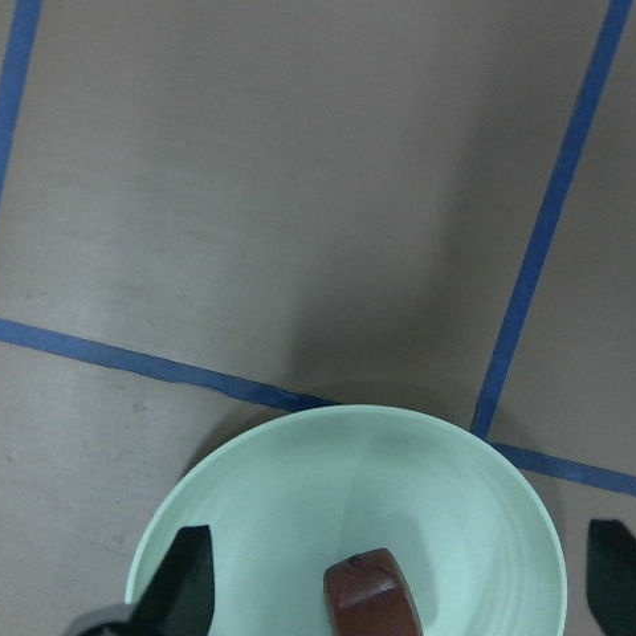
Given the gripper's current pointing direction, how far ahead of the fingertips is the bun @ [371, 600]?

Roughly 0.086 m.

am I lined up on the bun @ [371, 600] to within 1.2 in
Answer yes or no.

No.

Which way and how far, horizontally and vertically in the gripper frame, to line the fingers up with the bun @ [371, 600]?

0.003 m left and 0.068 m down.

